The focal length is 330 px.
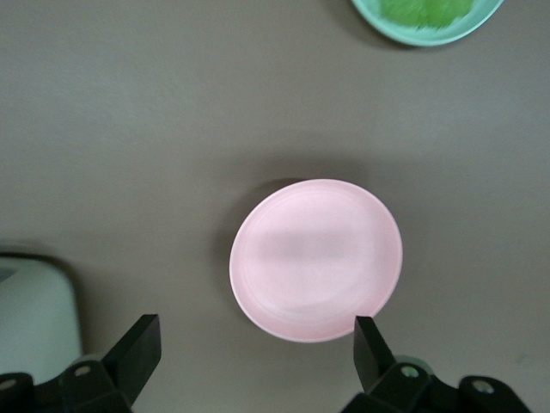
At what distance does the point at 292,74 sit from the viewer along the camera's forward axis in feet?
1.148

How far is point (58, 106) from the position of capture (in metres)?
0.324

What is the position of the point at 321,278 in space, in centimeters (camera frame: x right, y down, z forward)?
(5.4, 8.4, 41.0)

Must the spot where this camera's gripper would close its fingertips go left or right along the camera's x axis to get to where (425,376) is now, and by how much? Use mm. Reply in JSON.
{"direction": "right", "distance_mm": 56}

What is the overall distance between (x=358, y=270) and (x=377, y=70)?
23.4cm

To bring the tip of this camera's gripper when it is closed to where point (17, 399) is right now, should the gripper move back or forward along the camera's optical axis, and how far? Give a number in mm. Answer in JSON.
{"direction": "back", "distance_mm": 71}

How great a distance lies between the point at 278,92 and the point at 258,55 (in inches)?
1.63

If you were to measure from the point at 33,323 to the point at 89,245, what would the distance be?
9.2 centimetres

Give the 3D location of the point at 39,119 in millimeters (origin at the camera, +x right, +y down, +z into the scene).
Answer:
(-234, -89, 324)

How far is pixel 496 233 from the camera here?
43.6 centimetres

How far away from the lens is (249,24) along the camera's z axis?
13.09 inches

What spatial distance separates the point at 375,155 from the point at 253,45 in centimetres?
18.0

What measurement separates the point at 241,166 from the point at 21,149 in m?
0.219

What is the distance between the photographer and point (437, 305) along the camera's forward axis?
450mm

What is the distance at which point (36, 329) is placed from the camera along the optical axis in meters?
0.294

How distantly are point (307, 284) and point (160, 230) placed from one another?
0.184 m

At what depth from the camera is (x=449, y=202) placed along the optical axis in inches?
16.34

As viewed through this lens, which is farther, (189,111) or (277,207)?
(277,207)

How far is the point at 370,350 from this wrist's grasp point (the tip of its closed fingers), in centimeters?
6.3

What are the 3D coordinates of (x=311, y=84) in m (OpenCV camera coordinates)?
(0.036, -0.134, 0.356)

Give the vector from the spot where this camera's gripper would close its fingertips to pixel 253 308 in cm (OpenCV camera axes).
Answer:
(-1.8, 5.4, 23.0)

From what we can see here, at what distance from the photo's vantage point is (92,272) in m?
0.368

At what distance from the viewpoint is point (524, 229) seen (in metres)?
0.441

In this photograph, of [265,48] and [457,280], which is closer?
[265,48]
